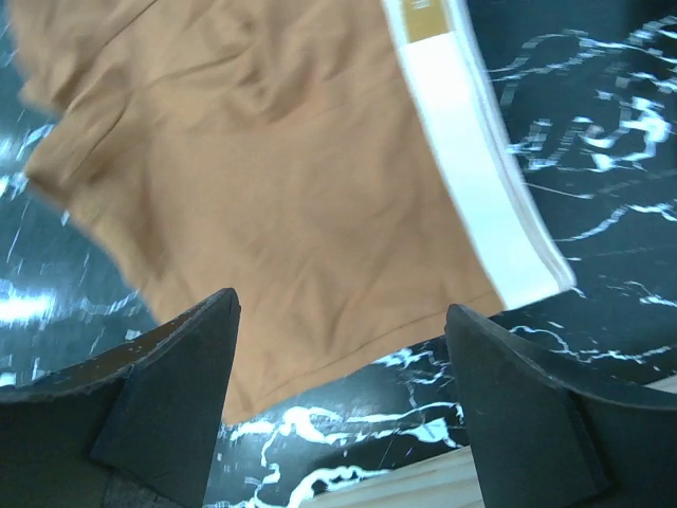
Say the depth of pixel (69, 359). Answer in inches. Leave out the unit.
9.5
Estimate the distance between the camera and pixel (493, 119). Answer in inches. Leave out the unit.
8.4
Work out how far pixel (439, 129) is from the camera's viewpoint. Answer in inches. Leave out the unit.
8.4
which one closer to camera, pixel (590, 332) or pixel (162, 385)?
pixel (162, 385)
Need depth of pixel (23, 161) from the camera. Answer in inches. Leave out the unit.
9.1
Pixel (7, 234) — depth? Answer in inches. Leave out the unit.
9.3
